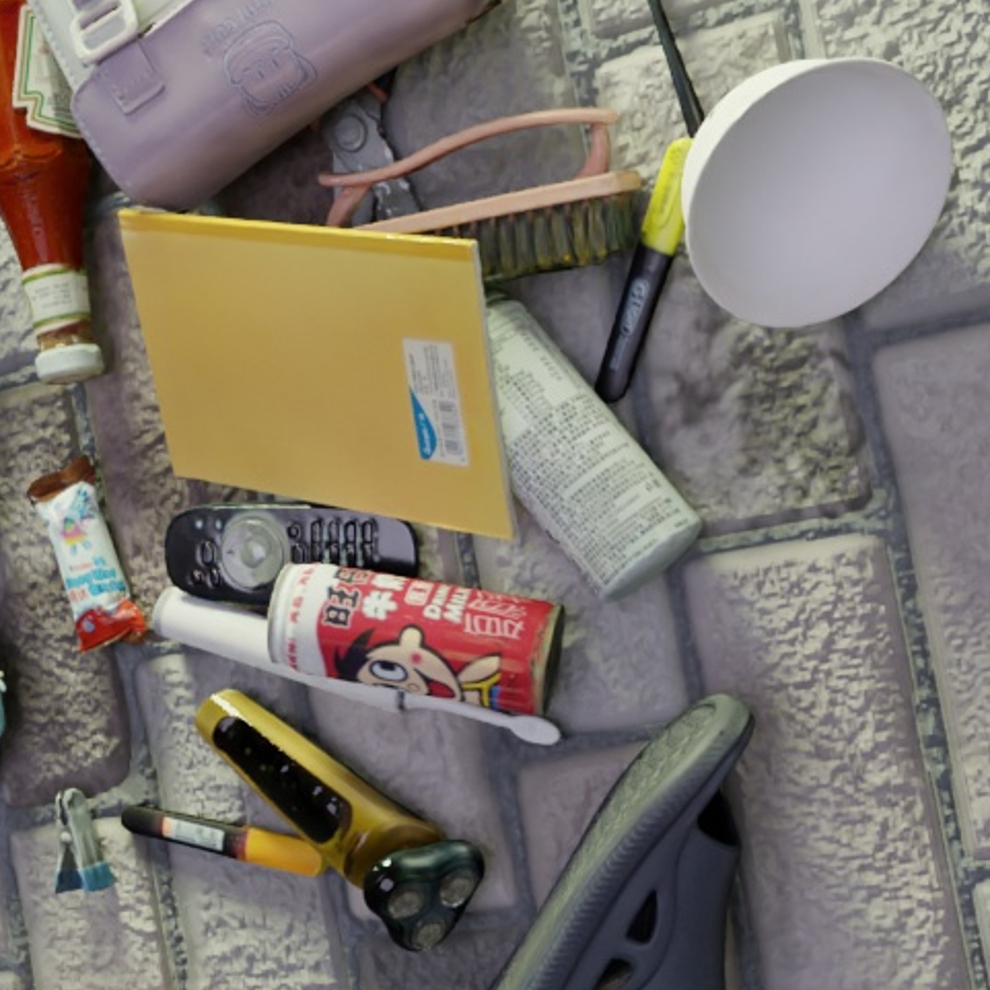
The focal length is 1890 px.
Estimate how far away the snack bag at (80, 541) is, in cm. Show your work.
Edge pixels: (57, 470), (117, 642)
Real span across the line of sight ≈ 9.6 cm
Apparent span = √((117 − 57)² + (642 − 470)²) = 182 px
Distance = focal length × real span / apparent span = 1890 × 9.6 / 182 = 99.7 cm
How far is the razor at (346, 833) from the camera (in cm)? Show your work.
Edge pixels: (225, 689), (452, 931)
Real span across the line of sight ≈ 16.2 cm
Apparent span = √((452 − 225)² + (931 − 689)²) = 332 px
Distance = focal length × real span / apparent span = 1890 × 16.2 / 332 = 92.2 cm
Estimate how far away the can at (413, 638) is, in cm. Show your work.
Edge pixels: (266, 610), (556, 661)
Real span across the line of sight ≈ 13.8 cm
Apparent span = √((556 − 266)² + (661 − 610)²) = 294 px
Distance = focal length × real span / apparent span = 1890 × 13.8 / 294 = 88.7 cm
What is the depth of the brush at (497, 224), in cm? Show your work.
Edge pixels: (332, 227), (633, 172)
Real span across the line of sight ≈ 14.0 cm
Apparent span = √((633 − 332)² + (227 − 172)²) = 306 px
Distance = focal length × real span / apparent span = 1890 × 14.0 / 306 = 86.5 cm
